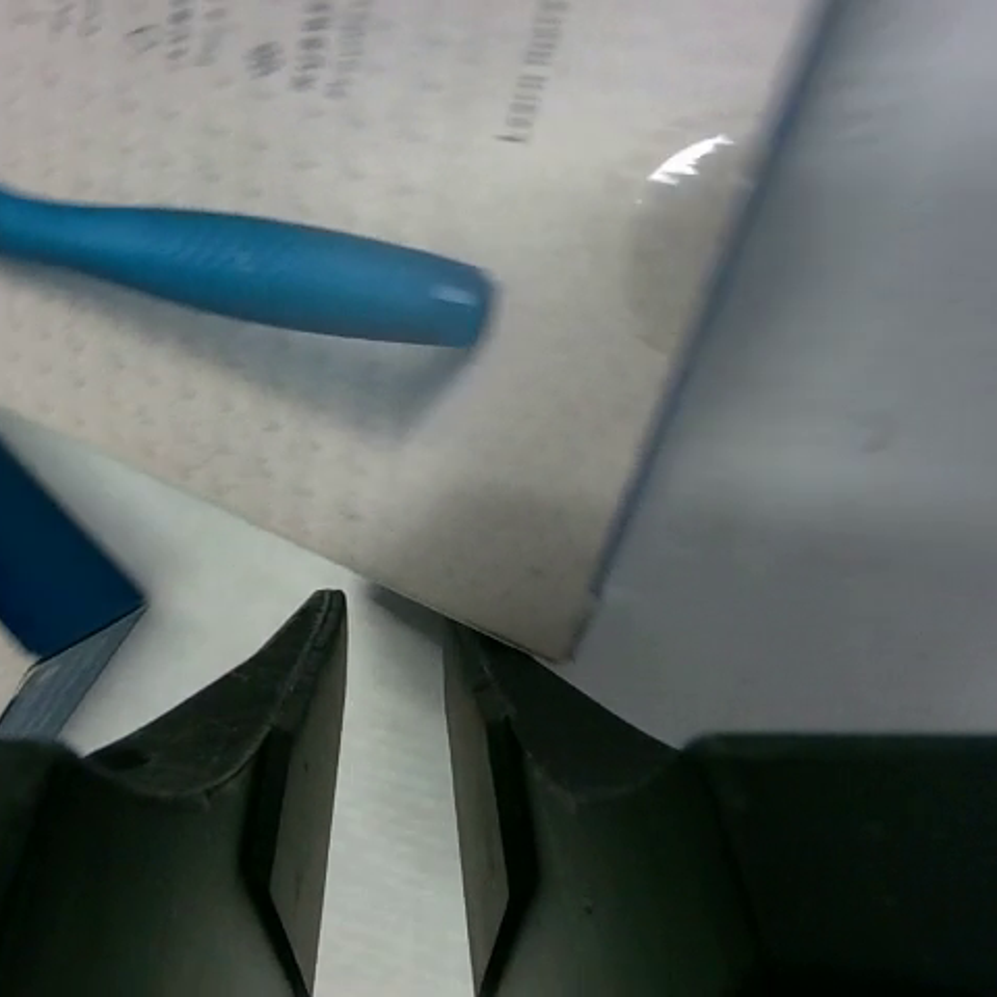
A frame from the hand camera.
Does the direction the gripper faces take it within 5 cm of the blue razor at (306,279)?
Answer: No
How far does the hand need to go straight ahead to be even with the blue razor? [cm] Tell me briefly.
Answer: 0.9 cm.
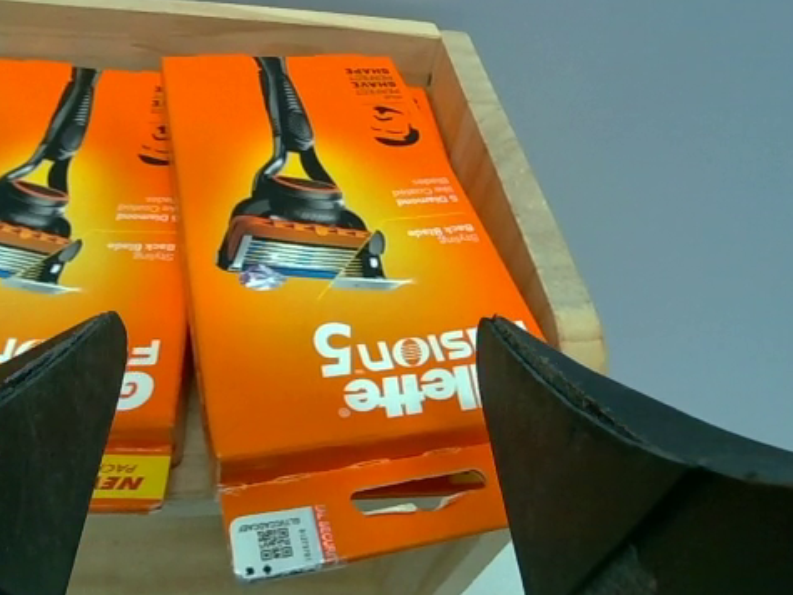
Does the direction the gripper faces take it within 5 cm of the orange pack at (346,269)?
Answer: Yes
How far does the hand need to go straight ahead to be even with the orange pack at (346,269)? [cm] Tell me briefly.
Answer: 4.1 cm.
